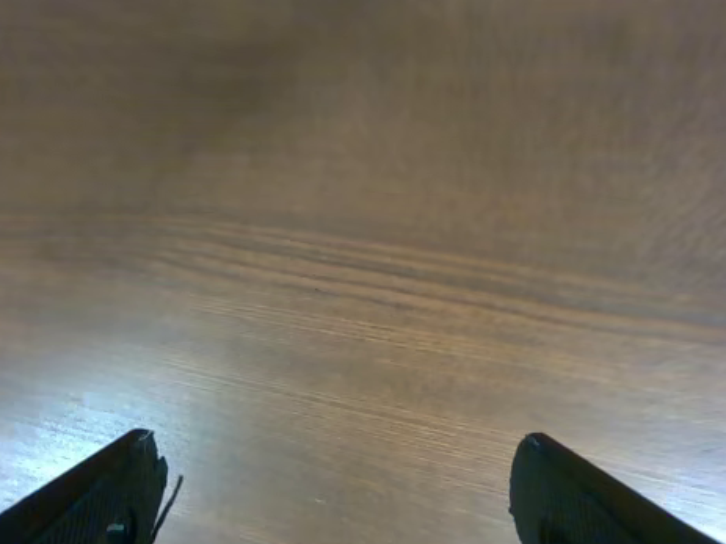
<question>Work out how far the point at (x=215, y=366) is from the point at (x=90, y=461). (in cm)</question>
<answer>Roughly 28.0cm in a straight line.</answer>
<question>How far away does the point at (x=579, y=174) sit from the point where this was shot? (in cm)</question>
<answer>Estimated at 28.8cm.</answer>
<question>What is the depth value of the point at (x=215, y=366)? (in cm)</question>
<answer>34.5cm or so.</answer>
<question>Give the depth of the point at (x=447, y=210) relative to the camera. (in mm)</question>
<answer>It's about 306mm away.</answer>
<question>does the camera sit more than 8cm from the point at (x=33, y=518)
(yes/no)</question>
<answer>no</answer>
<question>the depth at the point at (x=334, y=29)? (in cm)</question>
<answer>The point at (x=334, y=29) sits about 32.8cm away.</answer>
